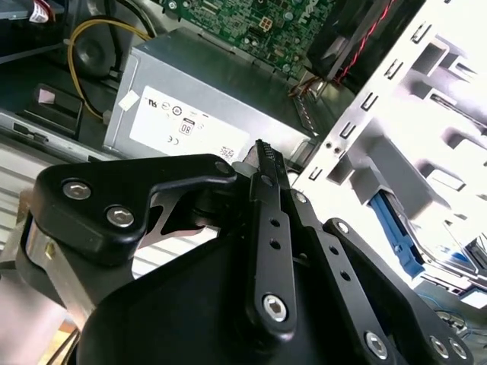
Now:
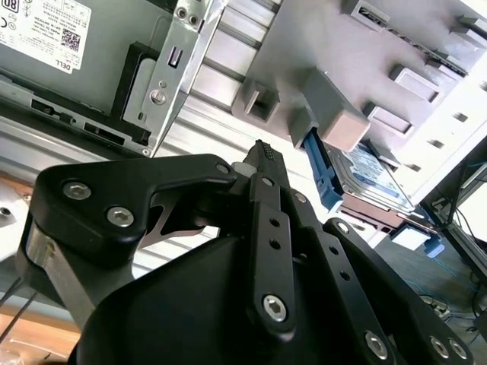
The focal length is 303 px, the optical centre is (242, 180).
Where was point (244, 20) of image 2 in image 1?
hidden
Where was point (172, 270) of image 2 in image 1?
on the gripper
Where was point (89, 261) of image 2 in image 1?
on the gripper
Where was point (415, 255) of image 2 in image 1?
hidden
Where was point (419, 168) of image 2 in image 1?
[467, 217]
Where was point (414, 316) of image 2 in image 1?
on the gripper
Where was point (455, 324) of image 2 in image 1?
[472, 340]
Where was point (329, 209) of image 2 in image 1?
[412, 277]
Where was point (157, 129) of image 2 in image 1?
hidden
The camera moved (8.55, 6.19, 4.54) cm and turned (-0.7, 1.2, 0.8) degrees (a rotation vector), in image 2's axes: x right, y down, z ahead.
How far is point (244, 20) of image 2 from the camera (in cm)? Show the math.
In image 1: hidden, so can't triangulate
Depth by eye ≈ 31.0 cm
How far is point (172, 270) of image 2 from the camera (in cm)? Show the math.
In image 1: it moves with the camera, so can't triangulate
Depth by eye ≈ 7.3 cm
